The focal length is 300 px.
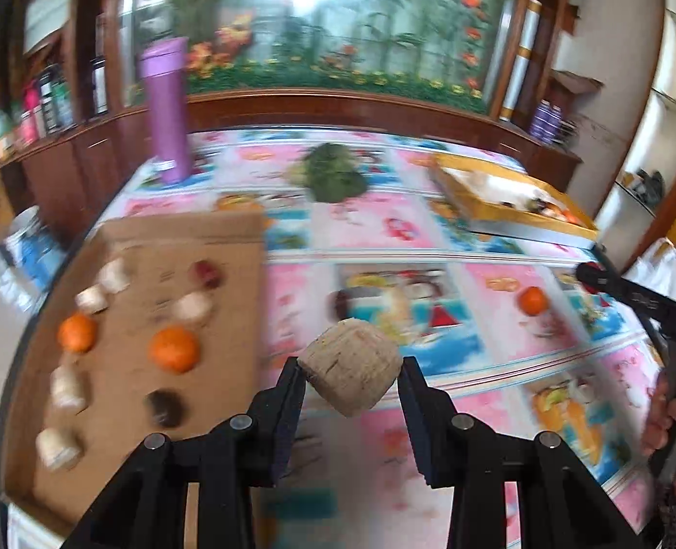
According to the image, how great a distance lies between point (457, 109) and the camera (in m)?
1.193

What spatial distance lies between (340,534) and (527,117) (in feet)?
5.940

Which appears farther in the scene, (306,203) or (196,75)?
(196,75)

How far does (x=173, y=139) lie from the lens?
35.4 cm

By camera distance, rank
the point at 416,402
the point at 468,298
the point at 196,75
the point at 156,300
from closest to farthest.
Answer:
1. the point at 416,402
2. the point at 156,300
3. the point at 468,298
4. the point at 196,75

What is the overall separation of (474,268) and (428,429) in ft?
0.917

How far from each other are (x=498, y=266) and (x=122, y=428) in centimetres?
40.8

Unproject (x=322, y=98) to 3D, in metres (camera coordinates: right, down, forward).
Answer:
(-0.069, -0.725, 1.075)

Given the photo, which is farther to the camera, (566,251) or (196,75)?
(196,75)

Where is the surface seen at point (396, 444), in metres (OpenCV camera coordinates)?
(0.039, 0.114, 0.175)

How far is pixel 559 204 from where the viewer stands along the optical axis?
466 millimetres

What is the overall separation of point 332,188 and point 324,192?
0.039 ft

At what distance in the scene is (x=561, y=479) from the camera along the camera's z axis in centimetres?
4.3

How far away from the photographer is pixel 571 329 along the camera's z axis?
262 mm

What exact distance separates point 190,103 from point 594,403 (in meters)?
1.449

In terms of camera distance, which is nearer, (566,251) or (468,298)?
(468,298)

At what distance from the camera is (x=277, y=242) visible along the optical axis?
312 mm

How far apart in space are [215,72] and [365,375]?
1361mm

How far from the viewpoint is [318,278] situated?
0.917ft

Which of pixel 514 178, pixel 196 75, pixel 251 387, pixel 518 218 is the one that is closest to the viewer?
pixel 251 387

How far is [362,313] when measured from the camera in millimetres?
255

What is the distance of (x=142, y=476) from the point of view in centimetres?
5.0

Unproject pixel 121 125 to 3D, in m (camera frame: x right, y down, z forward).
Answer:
(-0.988, -0.683, 0.959)
